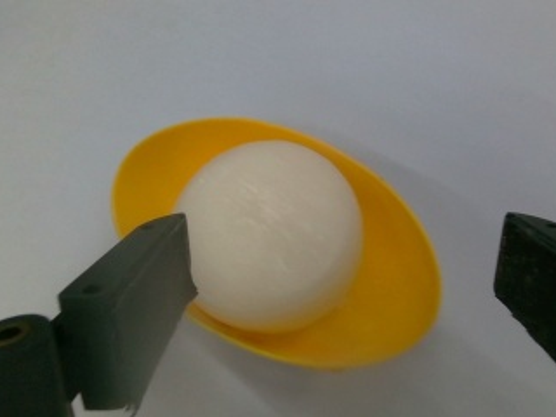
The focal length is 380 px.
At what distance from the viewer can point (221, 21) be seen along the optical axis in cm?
26.7

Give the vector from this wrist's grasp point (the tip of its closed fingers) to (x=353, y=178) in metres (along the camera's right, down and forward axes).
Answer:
(0.013, -0.019, 0.042)

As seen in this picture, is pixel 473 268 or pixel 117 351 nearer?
pixel 117 351

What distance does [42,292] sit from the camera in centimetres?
20.4

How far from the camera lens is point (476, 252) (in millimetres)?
164

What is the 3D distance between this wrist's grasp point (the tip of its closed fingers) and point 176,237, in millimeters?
46

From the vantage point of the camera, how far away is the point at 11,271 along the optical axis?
0.21 metres

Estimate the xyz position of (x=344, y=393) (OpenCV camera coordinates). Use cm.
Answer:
(2.8, 7.6, 15.3)

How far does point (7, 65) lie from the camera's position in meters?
0.29

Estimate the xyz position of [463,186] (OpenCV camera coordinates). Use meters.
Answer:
(0.091, -0.011, 0.179)

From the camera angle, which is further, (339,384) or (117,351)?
(339,384)

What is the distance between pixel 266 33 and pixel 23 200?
182mm

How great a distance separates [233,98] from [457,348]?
0.597 feet

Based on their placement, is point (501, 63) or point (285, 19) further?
point (285, 19)

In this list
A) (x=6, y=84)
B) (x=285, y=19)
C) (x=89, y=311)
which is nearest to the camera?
(x=89, y=311)

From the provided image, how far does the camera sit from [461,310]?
0.16 metres

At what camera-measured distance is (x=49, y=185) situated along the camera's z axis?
0.23m

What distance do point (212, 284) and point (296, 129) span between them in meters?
0.11

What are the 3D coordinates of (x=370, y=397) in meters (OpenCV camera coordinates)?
(0.038, 0.077, 0.150)

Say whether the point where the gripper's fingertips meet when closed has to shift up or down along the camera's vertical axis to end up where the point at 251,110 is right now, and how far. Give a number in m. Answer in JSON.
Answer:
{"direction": "up", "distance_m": 0.065}

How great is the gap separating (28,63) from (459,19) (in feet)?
0.99

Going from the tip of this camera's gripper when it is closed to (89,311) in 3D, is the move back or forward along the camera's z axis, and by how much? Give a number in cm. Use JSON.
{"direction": "back", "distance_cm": 4.8}

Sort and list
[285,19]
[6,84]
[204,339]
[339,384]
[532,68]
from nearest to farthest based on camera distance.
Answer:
[339,384]
[204,339]
[532,68]
[285,19]
[6,84]

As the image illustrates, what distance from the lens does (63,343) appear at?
65 millimetres

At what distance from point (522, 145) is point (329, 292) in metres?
0.13

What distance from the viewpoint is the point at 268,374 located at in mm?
163

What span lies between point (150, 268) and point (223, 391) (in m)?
0.11
